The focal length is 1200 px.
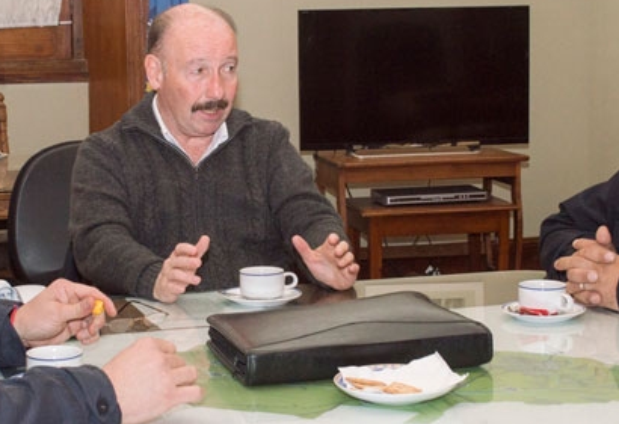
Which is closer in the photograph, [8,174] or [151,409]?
[151,409]

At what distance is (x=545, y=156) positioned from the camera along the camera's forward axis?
21.1ft

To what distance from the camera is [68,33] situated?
253 inches

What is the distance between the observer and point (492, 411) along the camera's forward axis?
1.57 m

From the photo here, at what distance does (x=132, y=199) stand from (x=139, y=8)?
3045 mm

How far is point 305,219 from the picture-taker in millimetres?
2780

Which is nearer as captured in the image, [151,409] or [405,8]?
[151,409]

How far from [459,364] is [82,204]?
1255mm

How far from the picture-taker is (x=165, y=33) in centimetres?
289

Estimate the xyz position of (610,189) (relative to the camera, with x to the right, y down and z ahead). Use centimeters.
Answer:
(65, -5, 261)

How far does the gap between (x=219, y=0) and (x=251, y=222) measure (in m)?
3.25

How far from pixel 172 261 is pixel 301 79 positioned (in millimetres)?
3650

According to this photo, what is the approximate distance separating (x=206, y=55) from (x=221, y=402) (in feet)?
4.52

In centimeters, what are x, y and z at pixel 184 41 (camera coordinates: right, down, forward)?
(-30, -41, 285)

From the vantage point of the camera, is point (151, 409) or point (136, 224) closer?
point (151, 409)

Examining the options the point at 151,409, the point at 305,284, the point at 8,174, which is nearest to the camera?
the point at 151,409

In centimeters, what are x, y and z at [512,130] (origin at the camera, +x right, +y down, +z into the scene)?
(102, -41, 609)

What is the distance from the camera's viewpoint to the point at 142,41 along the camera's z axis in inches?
222

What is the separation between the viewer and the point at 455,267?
6355mm

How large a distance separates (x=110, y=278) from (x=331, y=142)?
136 inches

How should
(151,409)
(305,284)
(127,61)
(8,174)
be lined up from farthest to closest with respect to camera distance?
(127,61) → (8,174) → (305,284) → (151,409)

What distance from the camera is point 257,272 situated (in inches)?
88.4

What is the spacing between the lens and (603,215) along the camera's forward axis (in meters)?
2.61
